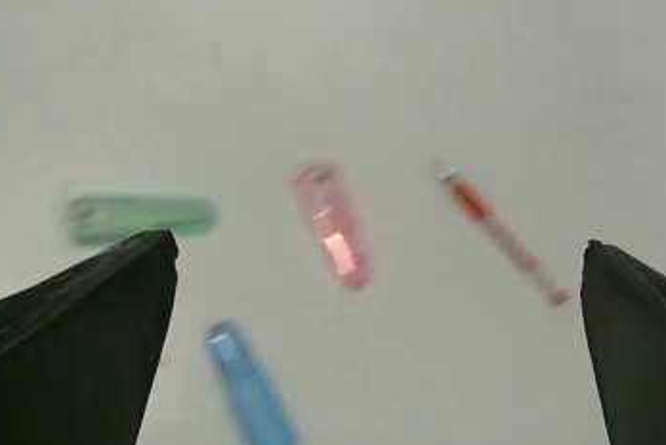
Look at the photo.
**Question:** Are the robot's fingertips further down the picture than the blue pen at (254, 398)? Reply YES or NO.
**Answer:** NO.

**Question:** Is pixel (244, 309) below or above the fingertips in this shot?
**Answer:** Below.

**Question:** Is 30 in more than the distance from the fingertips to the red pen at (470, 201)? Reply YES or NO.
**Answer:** YES.

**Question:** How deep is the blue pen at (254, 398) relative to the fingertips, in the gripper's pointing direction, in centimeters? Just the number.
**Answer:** 9.2

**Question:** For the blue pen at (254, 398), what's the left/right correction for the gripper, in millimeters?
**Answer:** left 82

